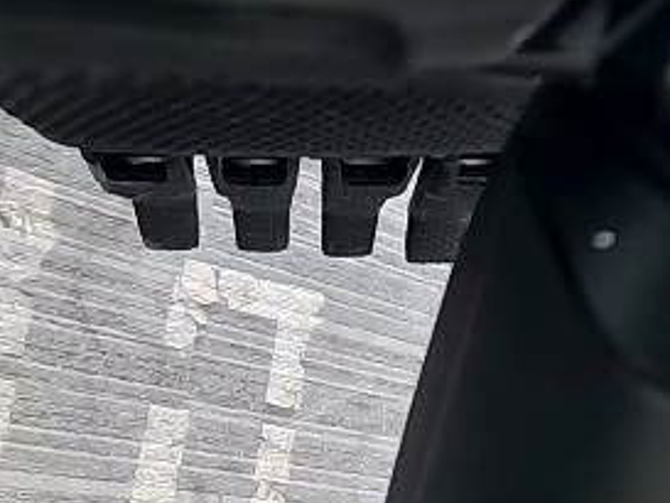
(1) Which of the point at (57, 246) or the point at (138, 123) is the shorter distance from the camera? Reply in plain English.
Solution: The point at (138, 123) is the nearer one.
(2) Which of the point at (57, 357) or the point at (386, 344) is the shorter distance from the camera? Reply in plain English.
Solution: The point at (57, 357) is the nearer one.
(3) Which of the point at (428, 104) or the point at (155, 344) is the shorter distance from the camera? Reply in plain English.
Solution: The point at (428, 104) is the nearer one.
